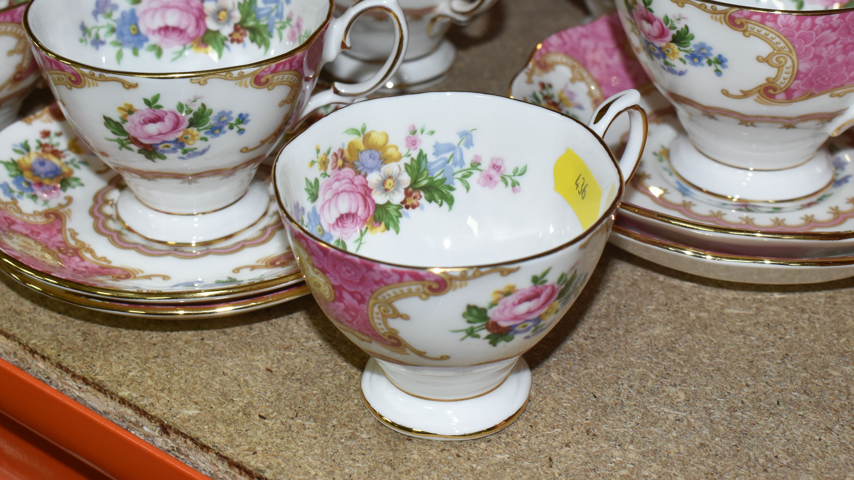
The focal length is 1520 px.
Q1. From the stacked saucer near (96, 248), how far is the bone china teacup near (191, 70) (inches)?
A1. approx 2.3 in

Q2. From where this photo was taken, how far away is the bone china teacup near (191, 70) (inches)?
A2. About 17.9 in from the camera.

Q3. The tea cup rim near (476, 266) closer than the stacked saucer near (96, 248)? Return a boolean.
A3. True

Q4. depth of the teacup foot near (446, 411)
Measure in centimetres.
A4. 39.8 cm.

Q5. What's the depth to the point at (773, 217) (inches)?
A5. About 18.1 in.

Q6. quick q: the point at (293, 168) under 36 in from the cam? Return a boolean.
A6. True

